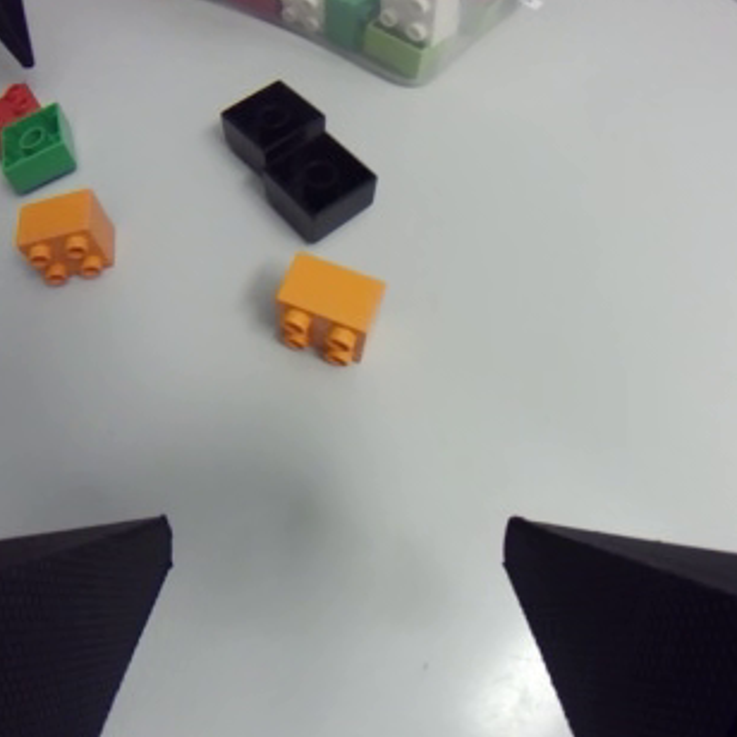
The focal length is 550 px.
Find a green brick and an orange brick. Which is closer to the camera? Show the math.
Green brick: at (34, 139), depth ~ 20.5 cm
Orange brick: at (326, 297), depth ~ 17.1 cm
Comparison: 17.1 < 20.5
Closer: orange brick
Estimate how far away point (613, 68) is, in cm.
25.6
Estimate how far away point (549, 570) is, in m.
0.095
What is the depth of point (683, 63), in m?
0.268
